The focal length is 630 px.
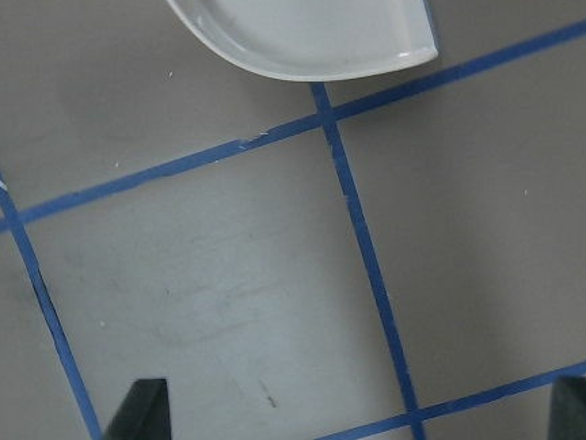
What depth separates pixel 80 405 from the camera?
470 millimetres

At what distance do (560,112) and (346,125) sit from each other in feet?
0.506

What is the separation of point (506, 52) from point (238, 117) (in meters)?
0.197

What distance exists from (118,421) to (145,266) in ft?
1.157

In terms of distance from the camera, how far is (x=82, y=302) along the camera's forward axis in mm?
465

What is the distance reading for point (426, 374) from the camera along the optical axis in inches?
18.21

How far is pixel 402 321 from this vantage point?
1.511 feet

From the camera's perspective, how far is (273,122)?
45.4 cm

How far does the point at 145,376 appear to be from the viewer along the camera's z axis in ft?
1.534

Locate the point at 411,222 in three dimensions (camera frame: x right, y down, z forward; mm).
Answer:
(87, 2, 456)

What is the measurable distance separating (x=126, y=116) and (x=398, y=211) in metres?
0.207

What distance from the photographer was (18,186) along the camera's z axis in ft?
1.512

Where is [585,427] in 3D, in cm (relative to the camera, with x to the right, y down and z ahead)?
(5.5, 3.9, 11.6)

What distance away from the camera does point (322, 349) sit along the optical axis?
0.463m

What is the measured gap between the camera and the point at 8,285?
46.6cm

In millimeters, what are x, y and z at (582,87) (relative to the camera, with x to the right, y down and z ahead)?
(207, -95, 448)

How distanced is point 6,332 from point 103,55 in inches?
8.49

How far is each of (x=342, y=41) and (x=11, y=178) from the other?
0.257m
